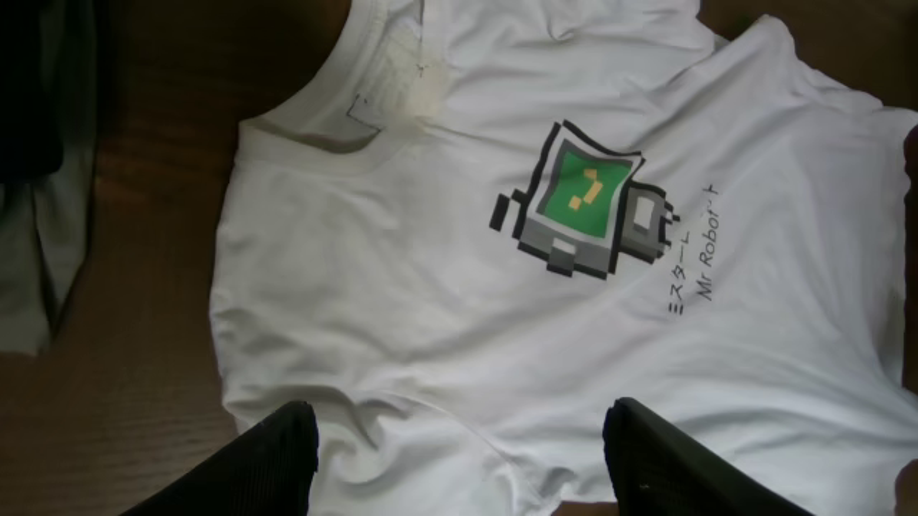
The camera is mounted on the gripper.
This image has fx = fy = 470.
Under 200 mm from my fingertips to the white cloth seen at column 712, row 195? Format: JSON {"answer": false}
